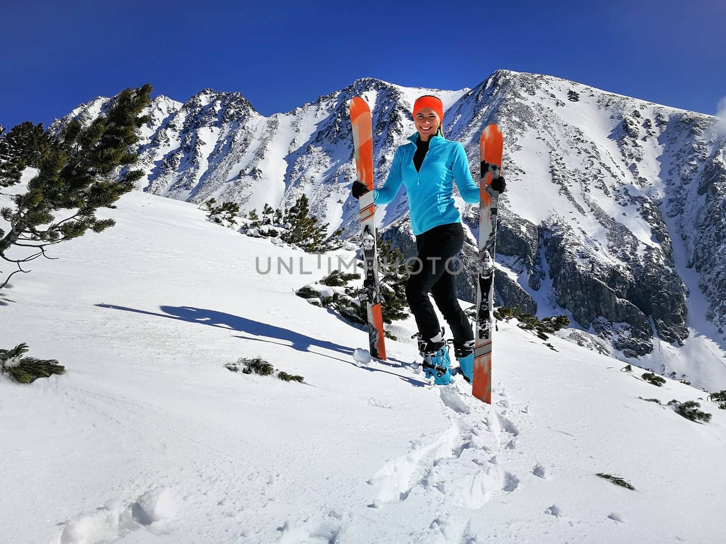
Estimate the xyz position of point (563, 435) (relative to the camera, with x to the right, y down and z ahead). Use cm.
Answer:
(143, 116, 269)

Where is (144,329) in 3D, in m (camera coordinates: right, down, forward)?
(-1.93, 0.51, 3.38)

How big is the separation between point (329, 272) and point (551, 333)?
4.82 meters

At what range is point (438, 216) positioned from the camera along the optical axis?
4098mm

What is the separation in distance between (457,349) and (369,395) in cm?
154

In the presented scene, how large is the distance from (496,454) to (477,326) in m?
1.99

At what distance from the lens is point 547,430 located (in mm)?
2731

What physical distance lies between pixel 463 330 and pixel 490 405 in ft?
3.26

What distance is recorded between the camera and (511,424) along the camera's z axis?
109 inches

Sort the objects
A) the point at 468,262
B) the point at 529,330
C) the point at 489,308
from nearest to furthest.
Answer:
1. the point at 489,308
2. the point at 529,330
3. the point at 468,262

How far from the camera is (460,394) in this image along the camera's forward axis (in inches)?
131

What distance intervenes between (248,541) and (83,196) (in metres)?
3.58

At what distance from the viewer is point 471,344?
13.2 feet

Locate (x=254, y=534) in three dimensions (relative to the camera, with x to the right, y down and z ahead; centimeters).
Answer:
(-36, 88, 129)

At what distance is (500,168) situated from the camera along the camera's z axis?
431 centimetres

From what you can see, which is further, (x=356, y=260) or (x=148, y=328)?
(x=356, y=260)

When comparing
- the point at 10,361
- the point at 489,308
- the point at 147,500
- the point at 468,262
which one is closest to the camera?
the point at 147,500

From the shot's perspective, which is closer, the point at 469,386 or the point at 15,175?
the point at 469,386

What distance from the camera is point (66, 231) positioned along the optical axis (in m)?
3.55

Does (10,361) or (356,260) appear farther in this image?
(356,260)

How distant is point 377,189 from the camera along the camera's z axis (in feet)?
16.0

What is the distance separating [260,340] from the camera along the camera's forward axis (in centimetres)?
373

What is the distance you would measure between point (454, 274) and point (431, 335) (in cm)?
74
